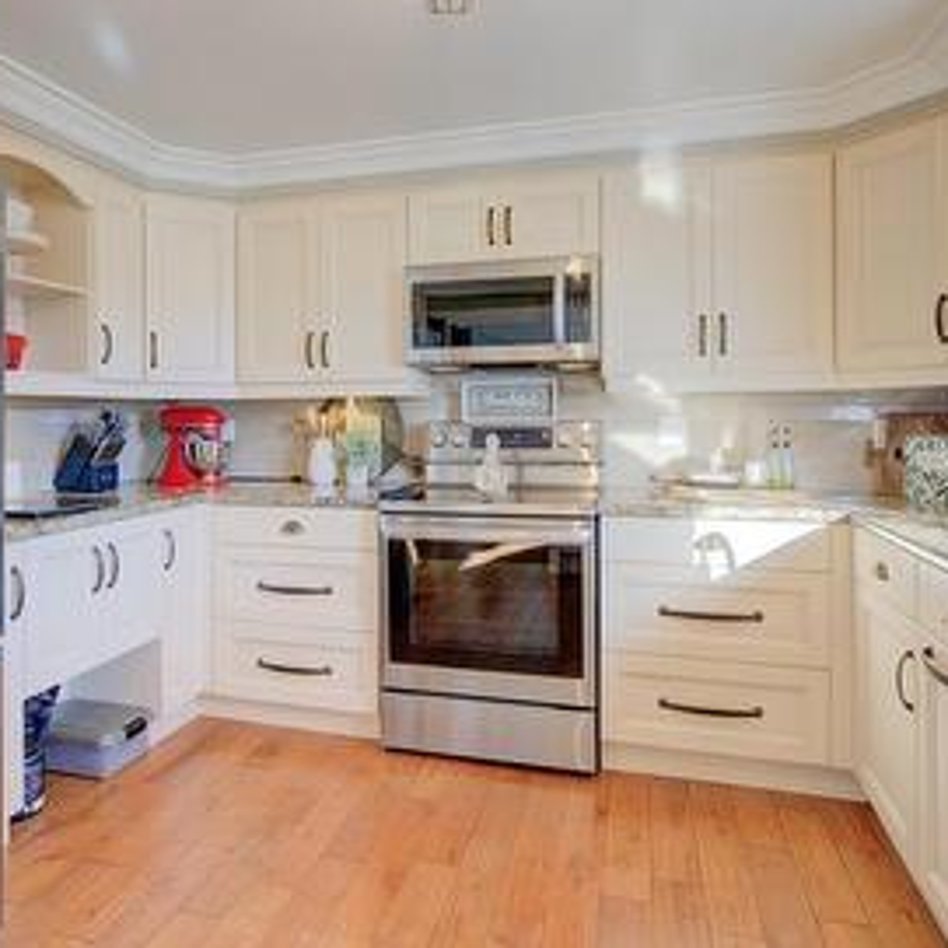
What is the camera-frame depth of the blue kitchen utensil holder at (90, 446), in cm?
277.3
